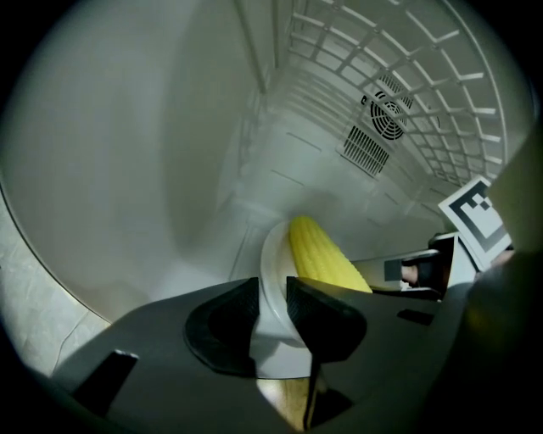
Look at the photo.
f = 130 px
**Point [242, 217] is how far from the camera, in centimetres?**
19.1

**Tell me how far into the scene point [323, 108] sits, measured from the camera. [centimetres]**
14.4

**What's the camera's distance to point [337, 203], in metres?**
0.212

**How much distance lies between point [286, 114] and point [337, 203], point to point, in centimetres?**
16.5

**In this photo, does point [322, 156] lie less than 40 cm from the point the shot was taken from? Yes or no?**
Yes

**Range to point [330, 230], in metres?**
0.236

